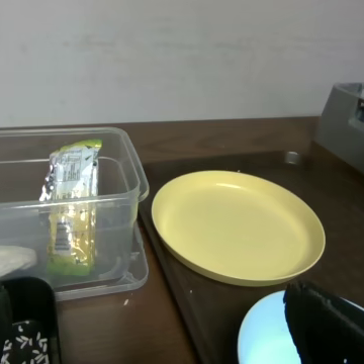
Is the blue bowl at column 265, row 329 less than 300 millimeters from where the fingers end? Yes.
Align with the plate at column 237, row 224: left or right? I'm going with right.
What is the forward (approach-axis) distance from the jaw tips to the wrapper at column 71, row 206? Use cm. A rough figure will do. About 14 centimeters, forward only.
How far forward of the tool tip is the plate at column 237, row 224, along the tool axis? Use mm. 245 millimeters forward.
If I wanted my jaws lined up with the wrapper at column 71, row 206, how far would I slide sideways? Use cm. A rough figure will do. Maybe 5 centimeters left.
